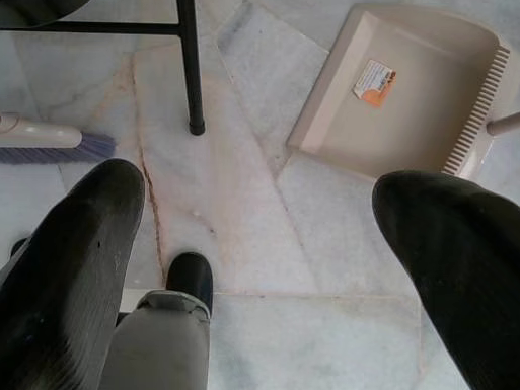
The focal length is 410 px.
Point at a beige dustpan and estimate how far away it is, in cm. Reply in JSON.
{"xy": [404, 94], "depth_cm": 62.5}
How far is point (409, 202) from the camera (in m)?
0.09
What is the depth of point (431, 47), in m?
0.63
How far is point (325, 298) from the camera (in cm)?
62.7
